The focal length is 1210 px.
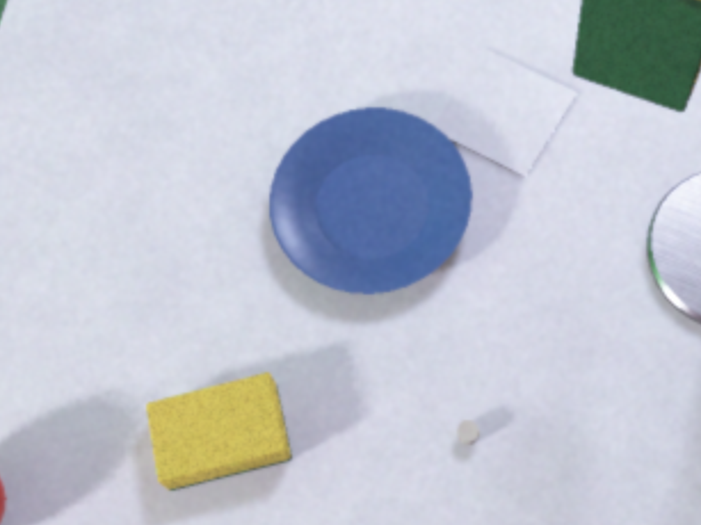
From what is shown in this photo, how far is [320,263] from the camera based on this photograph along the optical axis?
0.961 meters

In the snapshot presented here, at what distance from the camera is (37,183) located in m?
1.029

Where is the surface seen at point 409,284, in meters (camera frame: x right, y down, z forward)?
(0.046, 0.017, 0.940)

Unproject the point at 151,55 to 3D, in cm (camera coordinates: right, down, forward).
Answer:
(-17.6, -18.3, 106.3)

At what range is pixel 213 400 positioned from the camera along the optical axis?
2.992 feet

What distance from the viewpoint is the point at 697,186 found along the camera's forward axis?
3.123 feet

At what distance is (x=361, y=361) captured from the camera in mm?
944

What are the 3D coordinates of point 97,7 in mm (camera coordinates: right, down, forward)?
(-230, -231, 1088)

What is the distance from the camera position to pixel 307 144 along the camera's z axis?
996mm

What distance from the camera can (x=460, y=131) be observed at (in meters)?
1.003

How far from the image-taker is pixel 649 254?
0.938 meters

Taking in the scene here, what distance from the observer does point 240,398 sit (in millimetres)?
910
